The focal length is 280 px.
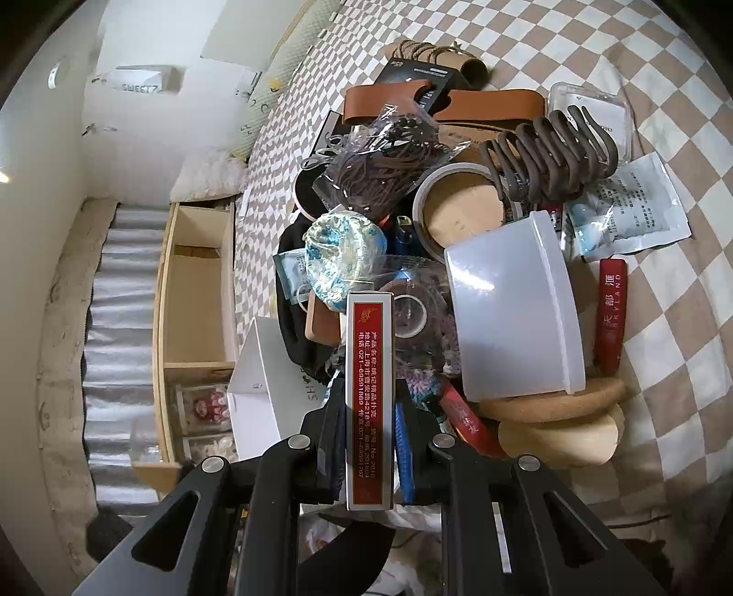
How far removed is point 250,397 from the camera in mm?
583

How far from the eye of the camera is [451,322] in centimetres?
19.6

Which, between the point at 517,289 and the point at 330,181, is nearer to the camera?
the point at 517,289

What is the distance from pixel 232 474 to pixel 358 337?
0.065 m

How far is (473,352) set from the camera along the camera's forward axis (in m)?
0.146

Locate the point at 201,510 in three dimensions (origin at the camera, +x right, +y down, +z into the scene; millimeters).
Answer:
(-39, 46, 46)

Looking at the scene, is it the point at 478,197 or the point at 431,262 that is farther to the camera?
the point at 431,262

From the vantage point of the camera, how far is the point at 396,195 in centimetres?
21.2

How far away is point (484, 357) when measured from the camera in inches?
5.58

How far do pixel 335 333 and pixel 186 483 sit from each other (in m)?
0.232

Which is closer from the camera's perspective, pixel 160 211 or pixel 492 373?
pixel 492 373

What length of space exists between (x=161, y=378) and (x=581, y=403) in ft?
2.979

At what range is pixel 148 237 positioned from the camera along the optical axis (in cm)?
105.9

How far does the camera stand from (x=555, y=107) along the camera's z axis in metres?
0.139

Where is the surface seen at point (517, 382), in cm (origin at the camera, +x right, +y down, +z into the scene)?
(7.7, 3.5, 13.0)

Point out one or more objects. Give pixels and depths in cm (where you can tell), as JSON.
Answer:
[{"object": "brown strap", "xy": [458, 108], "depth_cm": 19.0}, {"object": "translucent tub", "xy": [513, 317], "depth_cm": 13.3}, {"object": "white box", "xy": [261, 390]}, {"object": "tape roll", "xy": [410, 317], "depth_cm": 18.3}, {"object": "blue-patterned ball", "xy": [344, 255], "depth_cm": 23.7}]

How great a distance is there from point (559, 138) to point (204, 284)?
1312 mm

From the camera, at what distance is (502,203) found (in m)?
0.178
